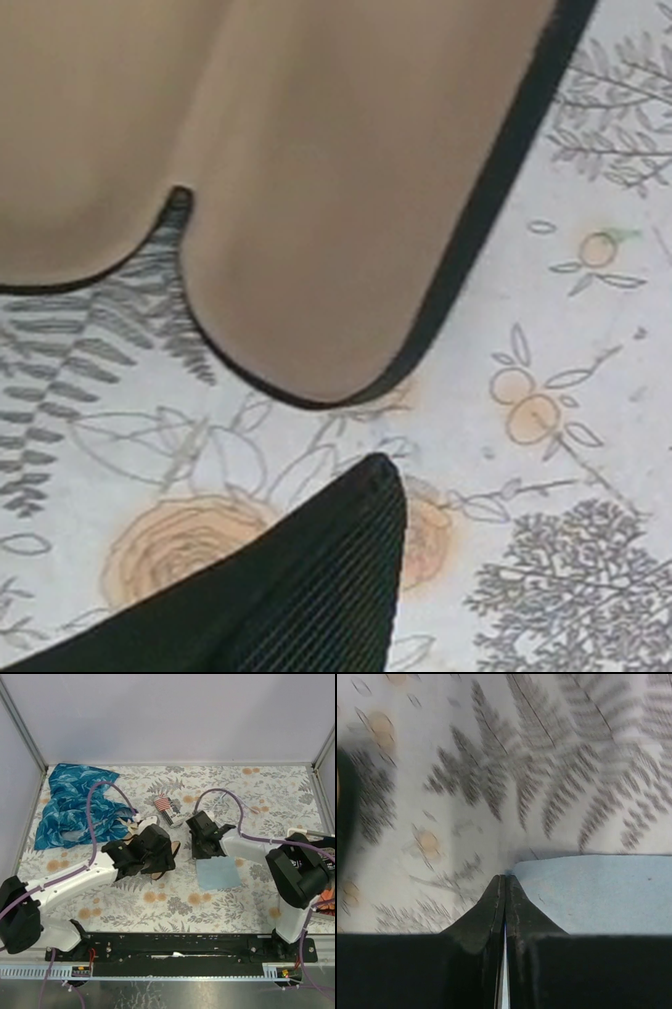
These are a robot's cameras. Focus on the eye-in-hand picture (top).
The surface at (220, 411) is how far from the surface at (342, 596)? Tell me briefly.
Around 0.133 m, point to point.
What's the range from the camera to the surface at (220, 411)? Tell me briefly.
0.252 m, roughly.
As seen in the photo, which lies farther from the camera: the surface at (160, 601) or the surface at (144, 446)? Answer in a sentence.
The farther one is the surface at (144, 446).
